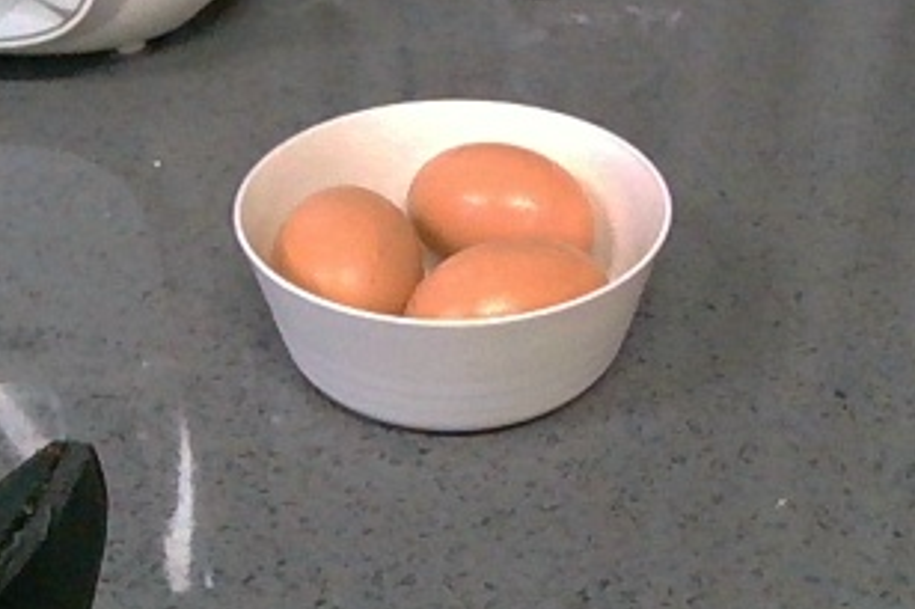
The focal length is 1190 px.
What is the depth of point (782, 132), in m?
0.471
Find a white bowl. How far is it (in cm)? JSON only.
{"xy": [447, 375], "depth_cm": 29.2}
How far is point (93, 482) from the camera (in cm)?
10.1
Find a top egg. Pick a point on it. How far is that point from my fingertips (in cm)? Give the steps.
Where the fingertips would meet: at (560, 476), depth ≈ 10.0 cm
Top egg: at (479, 194), depth ≈ 34.8 cm
Ahead = object depth - fingertip depth = 34.8 - 10.0 = 24.8 cm
Right of the fingertips ≈ -0.4 cm
Down from the fingertips ≈ -2.7 cm
Distance = √(ahead² + right² + down²) = √(24.8² + (-0.4)² + (-2.7)²) = 24.9 cm
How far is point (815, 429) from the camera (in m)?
0.317
